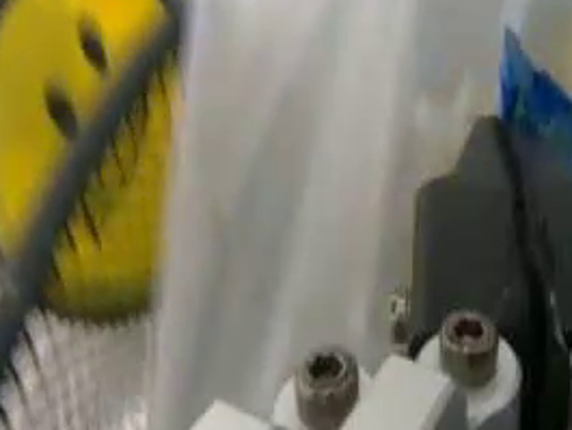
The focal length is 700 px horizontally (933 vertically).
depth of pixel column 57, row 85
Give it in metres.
0.303m
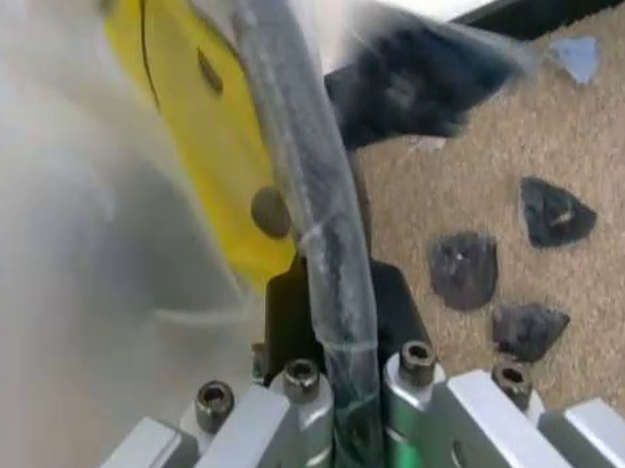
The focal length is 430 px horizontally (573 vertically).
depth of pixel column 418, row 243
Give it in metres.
0.423m
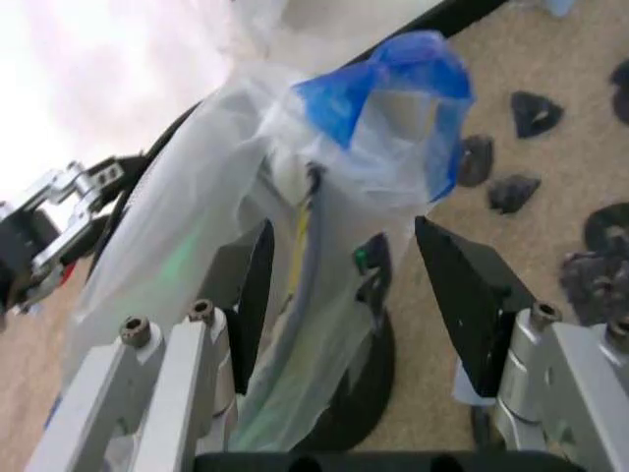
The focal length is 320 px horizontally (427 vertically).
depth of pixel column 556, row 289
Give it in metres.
0.338m
